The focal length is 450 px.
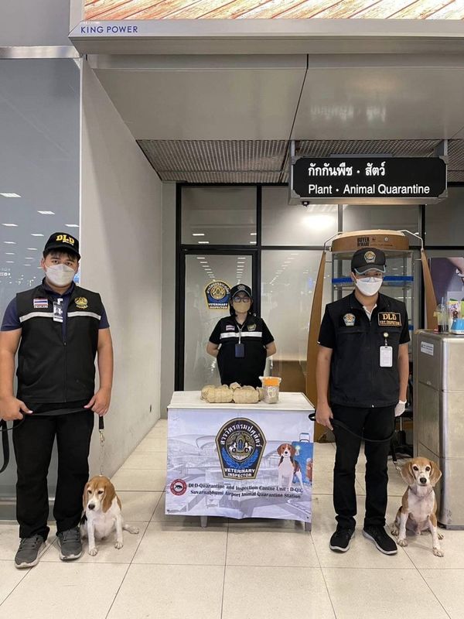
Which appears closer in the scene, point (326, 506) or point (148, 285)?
point (326, 506)

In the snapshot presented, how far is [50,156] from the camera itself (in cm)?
313

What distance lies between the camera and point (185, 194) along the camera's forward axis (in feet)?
20.0

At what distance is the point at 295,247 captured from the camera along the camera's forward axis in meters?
6.00

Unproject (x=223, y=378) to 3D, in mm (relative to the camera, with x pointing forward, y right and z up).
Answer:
(3906, -77, -598)

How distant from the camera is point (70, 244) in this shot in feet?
8.54

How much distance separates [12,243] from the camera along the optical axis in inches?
121

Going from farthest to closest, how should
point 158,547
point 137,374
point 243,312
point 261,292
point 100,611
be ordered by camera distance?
point 261,292 → point 137,374 → point 243,312 → point 158,547 → point 100,611

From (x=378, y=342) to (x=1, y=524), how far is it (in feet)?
8.85

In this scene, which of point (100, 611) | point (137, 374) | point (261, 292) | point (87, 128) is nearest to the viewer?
point (100, 611)

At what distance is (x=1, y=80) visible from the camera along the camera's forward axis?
3.12 meters

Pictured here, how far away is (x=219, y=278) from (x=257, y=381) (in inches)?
96.1

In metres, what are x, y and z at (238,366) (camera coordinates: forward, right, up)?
(3.83, 0.06, -0.48)

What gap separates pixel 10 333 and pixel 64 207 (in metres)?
1.02

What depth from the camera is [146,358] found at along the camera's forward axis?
17.1ft

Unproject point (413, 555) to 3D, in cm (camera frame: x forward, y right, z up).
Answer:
(263, 106, -143)

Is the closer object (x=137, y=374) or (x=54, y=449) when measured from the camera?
(x=54, y=449)

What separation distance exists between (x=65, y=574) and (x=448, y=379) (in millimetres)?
2562

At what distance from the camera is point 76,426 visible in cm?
263

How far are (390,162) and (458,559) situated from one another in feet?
8.97

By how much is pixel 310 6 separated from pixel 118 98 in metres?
1.62

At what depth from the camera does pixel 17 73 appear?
3.13m

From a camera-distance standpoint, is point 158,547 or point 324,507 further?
point 324,507
